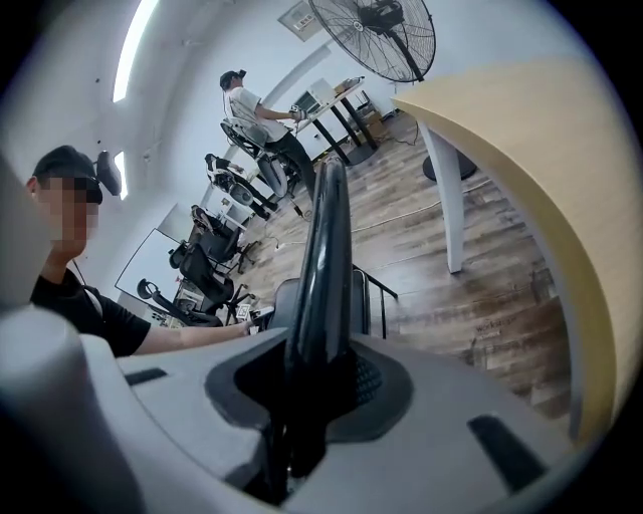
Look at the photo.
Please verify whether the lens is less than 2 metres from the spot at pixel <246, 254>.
no
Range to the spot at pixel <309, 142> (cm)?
244.8 centimetres
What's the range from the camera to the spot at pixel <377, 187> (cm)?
123.4 centimetres
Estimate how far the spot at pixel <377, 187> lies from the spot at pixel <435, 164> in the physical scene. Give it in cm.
110.7 centimetres
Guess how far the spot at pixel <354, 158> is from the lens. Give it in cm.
178.7 centimetres
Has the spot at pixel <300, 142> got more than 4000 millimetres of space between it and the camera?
no
